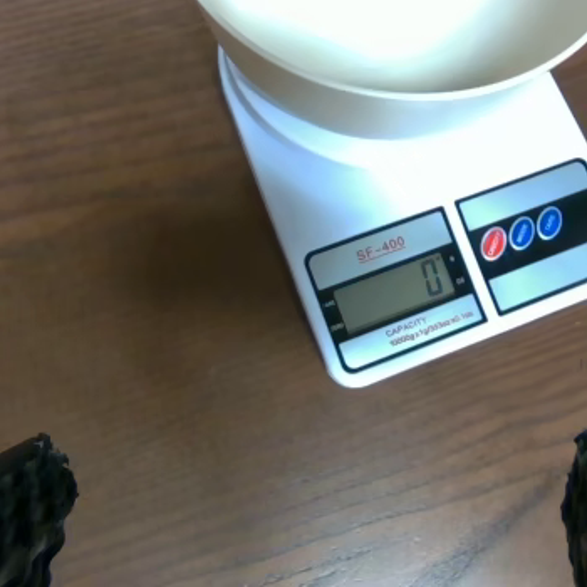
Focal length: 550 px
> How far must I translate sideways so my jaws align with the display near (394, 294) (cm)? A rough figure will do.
3 centimetres to the right
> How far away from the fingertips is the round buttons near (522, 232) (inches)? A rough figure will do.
7 inches
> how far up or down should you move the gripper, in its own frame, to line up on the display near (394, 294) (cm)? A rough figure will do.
4 centimetres down
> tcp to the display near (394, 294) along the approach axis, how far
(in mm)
142 millimetres
